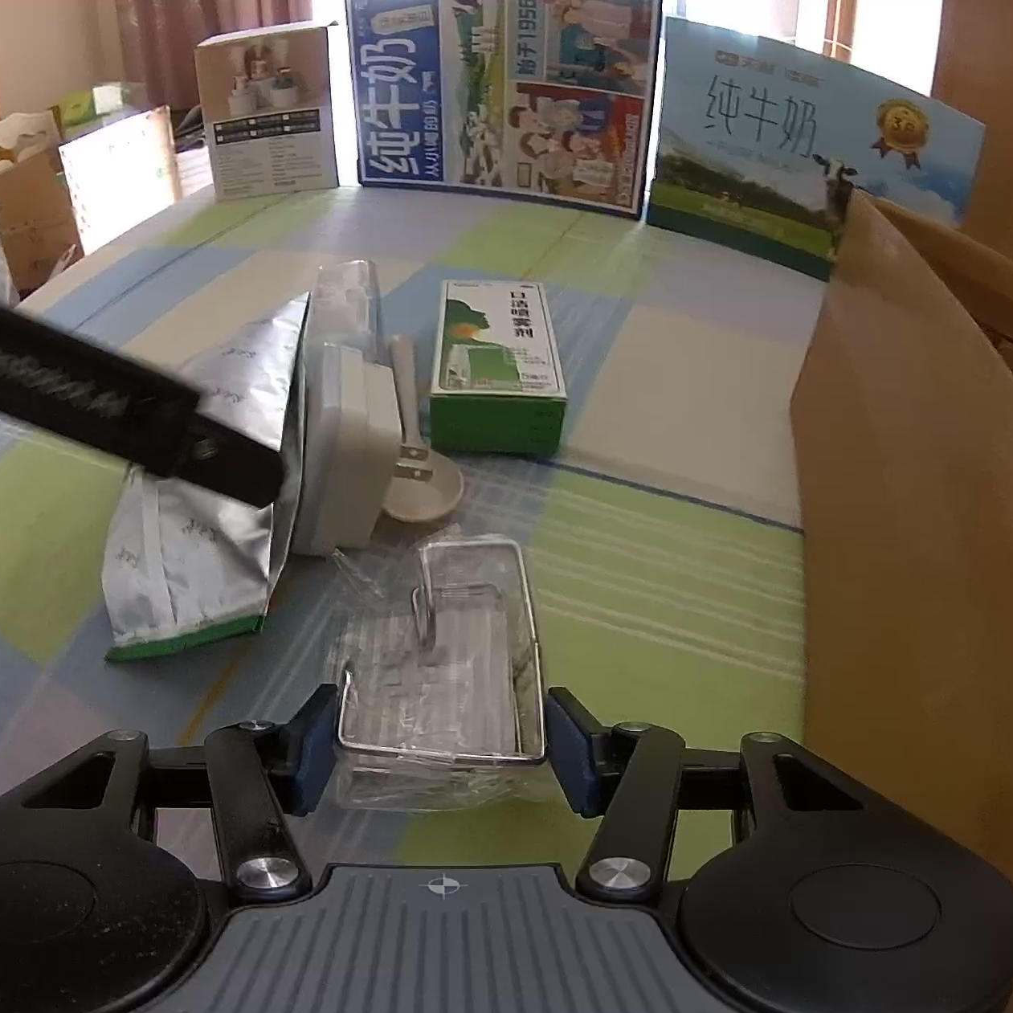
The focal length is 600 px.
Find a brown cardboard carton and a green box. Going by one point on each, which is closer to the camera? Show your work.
Brown cardboard carton: pixel (941, 498), depth ≈ 10.0 cm
Green box: pixel (495, 375), depth ≈ 23.4 cm
Compare the depths: 10.0 < 23.4
Closer: brown cardboard carton
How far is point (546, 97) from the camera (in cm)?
38.3
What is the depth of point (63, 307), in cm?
37.1
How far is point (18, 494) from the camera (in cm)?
23.9
